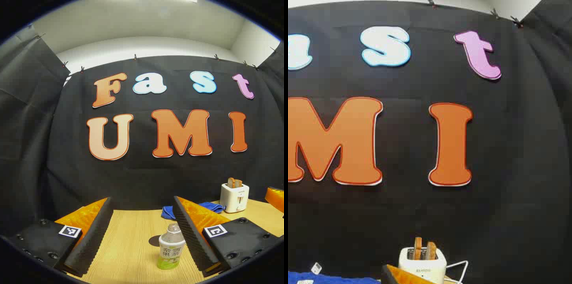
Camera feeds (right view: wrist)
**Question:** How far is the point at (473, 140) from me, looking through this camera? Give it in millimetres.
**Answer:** 764 millimetres.

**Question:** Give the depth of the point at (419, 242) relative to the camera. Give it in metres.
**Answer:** 0.568 metres.

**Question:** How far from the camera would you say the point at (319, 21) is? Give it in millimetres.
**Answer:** 808 millimetres.

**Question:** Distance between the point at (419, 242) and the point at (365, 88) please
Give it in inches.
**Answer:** 22.2 inches.

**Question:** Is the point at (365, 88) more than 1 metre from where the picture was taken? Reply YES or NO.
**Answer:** NO.

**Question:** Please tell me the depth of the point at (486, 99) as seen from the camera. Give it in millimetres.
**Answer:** 828 millimetres.

